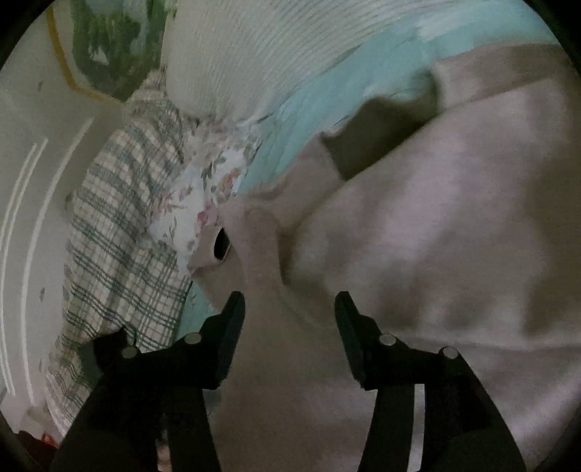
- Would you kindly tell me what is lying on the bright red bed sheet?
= The sheet is actually turquoise rather than red, and a grey-brown piece of fabric and some pillows are lying on it.
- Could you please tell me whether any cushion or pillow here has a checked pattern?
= Yes, one does.
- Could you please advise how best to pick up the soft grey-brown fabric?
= Gently pinch a raised fold of the fabric between the fingers and lift slowly so it doesn't snag.
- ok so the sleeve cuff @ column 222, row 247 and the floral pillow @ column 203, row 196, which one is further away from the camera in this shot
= floral pillow
